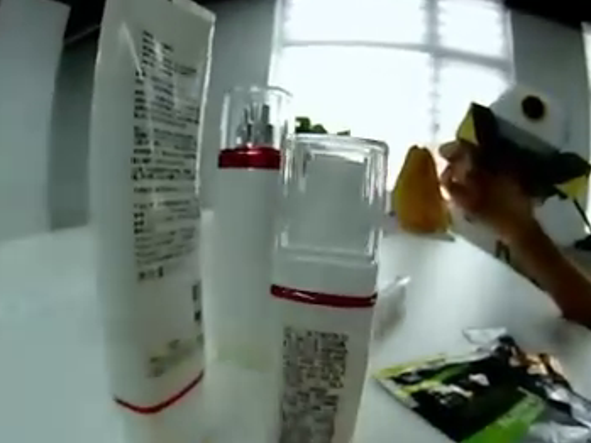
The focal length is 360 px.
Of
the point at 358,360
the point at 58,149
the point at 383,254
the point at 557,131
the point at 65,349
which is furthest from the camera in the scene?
the point at 58,149

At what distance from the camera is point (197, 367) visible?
12.6 cm

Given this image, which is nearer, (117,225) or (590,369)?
(117,225)

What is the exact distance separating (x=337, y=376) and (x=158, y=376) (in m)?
0.06

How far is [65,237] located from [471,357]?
2.829 feet

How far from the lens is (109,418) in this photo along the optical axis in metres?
0.14

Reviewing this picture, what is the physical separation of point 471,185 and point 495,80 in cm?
246.6

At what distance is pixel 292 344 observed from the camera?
0.287ft

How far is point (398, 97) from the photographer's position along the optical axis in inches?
93.60

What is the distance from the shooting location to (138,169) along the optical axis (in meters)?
0.10

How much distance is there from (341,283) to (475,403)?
5.81 inches

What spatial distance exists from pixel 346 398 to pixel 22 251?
0.74 metres

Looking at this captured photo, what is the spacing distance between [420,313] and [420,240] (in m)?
0.70

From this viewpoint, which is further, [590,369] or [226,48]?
[226,48]

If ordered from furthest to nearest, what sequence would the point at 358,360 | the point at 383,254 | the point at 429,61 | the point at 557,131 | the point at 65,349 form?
the point at 429,61 → the point at 383,254 → the point at 557,131 → the point at 65,349 → the point at 358,360

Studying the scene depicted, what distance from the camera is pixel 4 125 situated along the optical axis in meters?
1.92

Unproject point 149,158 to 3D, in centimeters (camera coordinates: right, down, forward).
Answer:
(-4.3, -2.1, 10.2)

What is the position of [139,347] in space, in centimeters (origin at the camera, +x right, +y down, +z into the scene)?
(-5.0, 3.8, 10.2)

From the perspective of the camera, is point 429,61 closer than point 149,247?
No

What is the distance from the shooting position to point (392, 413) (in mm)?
160

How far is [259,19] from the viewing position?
100.05 inches

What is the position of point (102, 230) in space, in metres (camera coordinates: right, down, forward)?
(-0.056, 0.000, 0.095)

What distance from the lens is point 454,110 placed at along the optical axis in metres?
2.27
